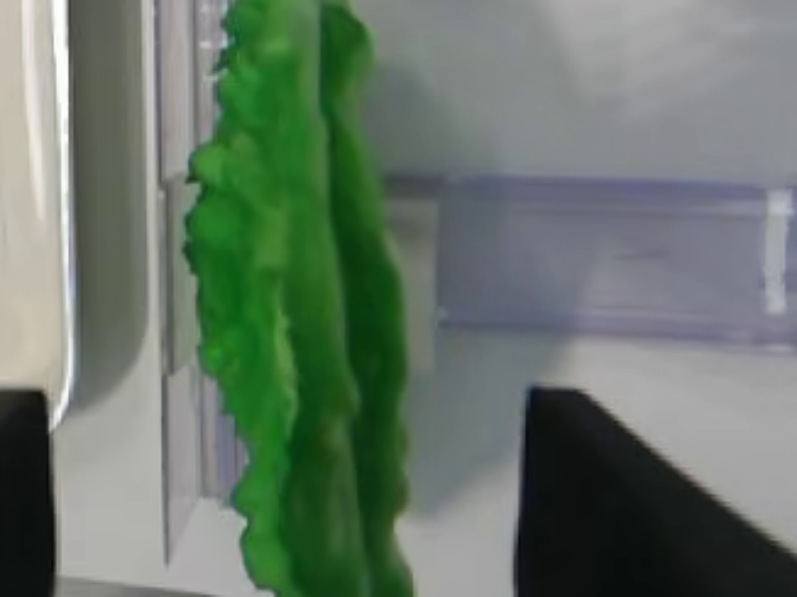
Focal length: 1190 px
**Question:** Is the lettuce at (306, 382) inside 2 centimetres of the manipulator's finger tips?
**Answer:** no

